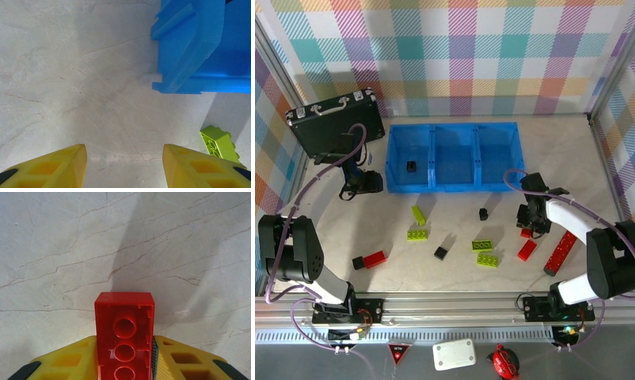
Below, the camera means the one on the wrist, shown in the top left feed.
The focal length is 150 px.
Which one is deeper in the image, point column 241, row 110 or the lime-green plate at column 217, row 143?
point column 241, row 110
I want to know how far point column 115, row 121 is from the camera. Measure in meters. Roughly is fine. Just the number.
0.20
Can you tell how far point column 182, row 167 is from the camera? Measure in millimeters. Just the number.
64
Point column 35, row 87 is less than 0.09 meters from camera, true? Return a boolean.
false
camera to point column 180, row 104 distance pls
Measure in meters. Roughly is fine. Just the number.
0.21
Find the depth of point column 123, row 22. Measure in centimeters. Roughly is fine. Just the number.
18
